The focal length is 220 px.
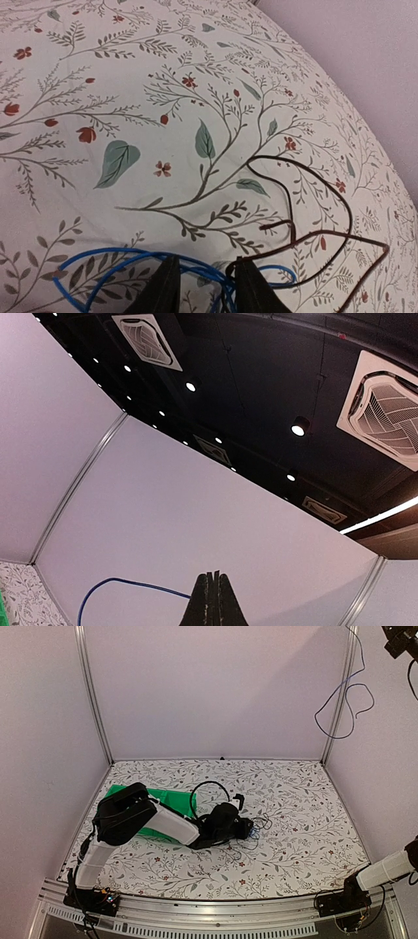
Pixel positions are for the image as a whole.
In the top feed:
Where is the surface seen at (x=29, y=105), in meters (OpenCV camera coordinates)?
(-0.110, -0.030, 0.106)

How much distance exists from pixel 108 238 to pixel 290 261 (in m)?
0.112

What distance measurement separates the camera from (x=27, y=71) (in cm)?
11.5

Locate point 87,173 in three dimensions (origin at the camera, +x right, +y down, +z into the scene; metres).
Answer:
(-0.062, 0.010, 0.105)

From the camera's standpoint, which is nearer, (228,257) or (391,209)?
(228,257)

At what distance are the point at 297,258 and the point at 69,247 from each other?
0.137 meters

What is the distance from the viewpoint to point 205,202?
127mm

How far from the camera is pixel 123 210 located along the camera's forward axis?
0.340 feet

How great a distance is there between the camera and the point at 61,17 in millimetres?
159

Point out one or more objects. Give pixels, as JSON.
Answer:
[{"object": "dark wire", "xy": [346, 215]}]

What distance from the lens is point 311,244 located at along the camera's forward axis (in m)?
0.144

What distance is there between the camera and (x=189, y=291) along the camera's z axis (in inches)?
3.75

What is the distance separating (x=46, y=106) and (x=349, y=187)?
28.2cm

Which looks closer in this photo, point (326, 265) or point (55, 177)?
point (55, 177)

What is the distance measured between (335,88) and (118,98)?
15.97 inches

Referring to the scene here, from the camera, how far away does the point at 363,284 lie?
0.144 metres

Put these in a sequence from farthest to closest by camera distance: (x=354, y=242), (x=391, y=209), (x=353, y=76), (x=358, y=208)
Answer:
(x=353, y=76), (x=391, y=209), (x=358, y=208), (x=354, y=242)

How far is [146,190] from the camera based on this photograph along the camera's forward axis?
4.53 inches
